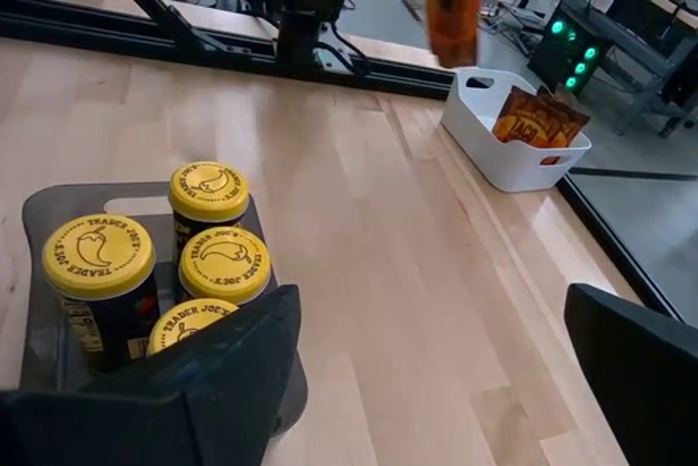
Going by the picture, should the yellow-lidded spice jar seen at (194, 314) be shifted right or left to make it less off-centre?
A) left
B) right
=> B
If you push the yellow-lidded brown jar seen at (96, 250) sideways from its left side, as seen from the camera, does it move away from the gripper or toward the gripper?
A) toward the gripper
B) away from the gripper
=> A
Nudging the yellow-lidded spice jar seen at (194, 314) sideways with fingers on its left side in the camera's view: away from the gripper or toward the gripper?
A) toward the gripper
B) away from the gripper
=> A
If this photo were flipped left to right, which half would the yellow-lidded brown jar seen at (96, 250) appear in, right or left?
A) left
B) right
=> B
